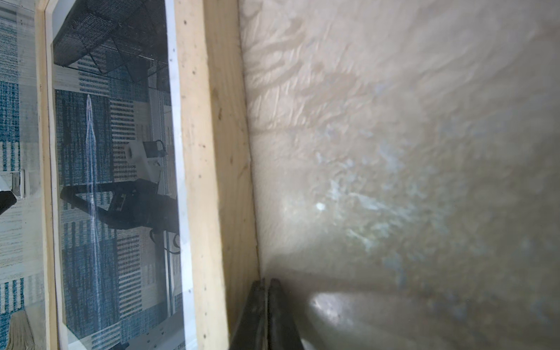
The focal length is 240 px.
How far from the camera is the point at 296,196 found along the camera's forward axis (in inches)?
3.62

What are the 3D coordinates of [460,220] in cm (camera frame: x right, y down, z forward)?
(4.6, 1.1, 6.4)

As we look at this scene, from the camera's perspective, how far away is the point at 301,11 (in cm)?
8.6

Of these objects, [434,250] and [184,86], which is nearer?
[434,250]

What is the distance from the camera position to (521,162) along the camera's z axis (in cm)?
5.7

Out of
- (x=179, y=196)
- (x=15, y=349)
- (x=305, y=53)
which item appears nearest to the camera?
(x=305, y=53)

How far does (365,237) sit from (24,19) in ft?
2.355

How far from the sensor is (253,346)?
2.60 inches

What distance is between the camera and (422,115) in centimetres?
6.7

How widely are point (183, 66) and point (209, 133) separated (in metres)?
0.033

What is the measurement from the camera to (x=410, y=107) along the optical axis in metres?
0.069

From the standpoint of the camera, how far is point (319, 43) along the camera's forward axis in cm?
8.3

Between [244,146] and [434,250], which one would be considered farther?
[244,146]

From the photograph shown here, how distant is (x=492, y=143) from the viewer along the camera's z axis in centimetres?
6.0

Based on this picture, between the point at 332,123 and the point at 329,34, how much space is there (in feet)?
0.093

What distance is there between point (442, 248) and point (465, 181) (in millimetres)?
18

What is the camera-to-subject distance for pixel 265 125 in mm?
98

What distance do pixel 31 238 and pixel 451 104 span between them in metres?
0.685

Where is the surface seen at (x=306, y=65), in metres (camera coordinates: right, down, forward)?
(0.009, -0.037, 0.086)

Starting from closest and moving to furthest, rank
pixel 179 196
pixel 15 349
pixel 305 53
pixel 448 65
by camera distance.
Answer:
1. pixel 448 65
2. pixel 305 53
3. pixel 179 196
4. pixel 15 349

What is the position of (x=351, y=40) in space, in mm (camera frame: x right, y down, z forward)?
(23, -41, 76)

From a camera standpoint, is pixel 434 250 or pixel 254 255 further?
pixel 254 255
